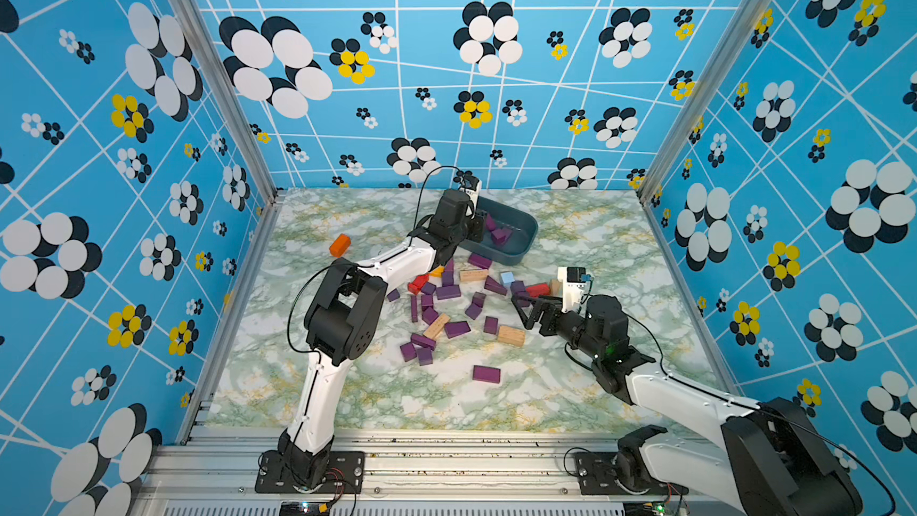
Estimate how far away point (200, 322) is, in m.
0.917
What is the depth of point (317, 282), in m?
1.030
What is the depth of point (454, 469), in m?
0.770
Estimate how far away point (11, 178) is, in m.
0.509
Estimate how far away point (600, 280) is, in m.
1.028
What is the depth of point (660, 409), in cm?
57.7
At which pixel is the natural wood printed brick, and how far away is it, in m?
(467, 275), 1.025 m
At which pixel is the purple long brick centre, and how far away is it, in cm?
(453, 329), 93.7 cm
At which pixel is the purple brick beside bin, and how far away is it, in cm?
(476, 260), 106.0 cm
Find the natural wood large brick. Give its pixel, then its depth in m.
(506, 335), 0.905 m
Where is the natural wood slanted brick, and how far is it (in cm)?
(432, 333), 92.6 cm
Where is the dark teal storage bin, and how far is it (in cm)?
(524, 225), 110.3 cm
